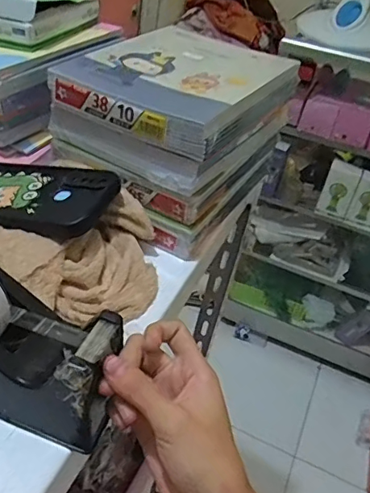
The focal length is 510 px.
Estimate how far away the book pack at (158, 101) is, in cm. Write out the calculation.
Edges: (49, 69), (259, 128)
Real size ≈ 21.5 cm
Size in the image = √((259 - 49)² + (128 - 69)²) = 218 px
Distance from the camera = focal length × real size / size in the image = 510 × 21.5 / 218 = 50.3 cm
